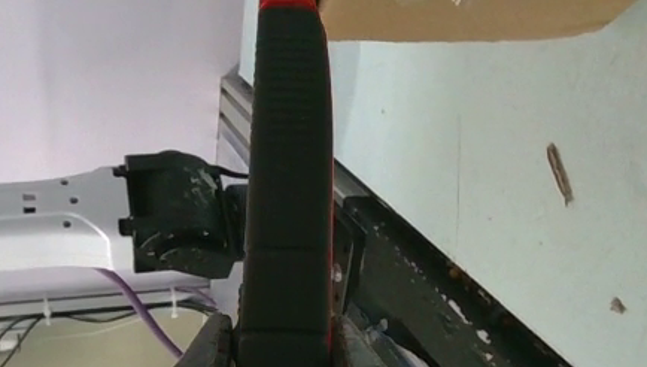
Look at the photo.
Say how far the spot at (x=635, y=14) is from the spot at (x=427, y=293). (Unit: millimeters) Return JSON.
Answer: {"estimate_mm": 185}
Say how far the spot at (x=310, y=139) is from the spot at (x=85, y=303). (Unit: millimeters) Return JSON.
Answer: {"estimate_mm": 757}
Say how far the spot at (x=635, y=117) is from the spot at (x=310, y=327). (Unit: millimeters) Return JSON.
Answer: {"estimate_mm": 184}
